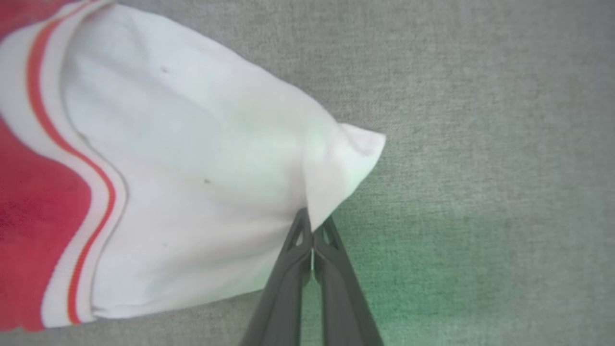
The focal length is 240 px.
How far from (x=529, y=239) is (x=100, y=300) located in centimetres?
18.4

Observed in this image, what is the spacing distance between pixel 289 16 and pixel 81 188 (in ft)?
0.366

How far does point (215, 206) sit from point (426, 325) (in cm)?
10.2

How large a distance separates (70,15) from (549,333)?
0.248 metres

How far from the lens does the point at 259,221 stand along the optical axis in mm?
93

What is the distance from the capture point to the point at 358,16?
97 millimetres

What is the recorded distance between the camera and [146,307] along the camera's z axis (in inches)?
3.79

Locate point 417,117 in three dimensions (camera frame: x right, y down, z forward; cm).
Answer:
(4.5, -2.3, 9.4)

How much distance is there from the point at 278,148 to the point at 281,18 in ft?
0.182

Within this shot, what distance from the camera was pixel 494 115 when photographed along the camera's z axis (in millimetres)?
95

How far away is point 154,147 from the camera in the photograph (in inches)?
3.61

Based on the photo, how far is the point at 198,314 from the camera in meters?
0.103

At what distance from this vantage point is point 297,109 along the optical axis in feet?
0.297

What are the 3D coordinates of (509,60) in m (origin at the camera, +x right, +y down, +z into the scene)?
(0.087, -0.048, 0.096)

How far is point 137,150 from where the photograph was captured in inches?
3.60

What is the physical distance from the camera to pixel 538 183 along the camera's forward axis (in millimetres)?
95

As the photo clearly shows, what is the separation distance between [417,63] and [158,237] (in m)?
0.127

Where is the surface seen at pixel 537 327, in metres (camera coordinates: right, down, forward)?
(0.103, 0.069, 0.097)
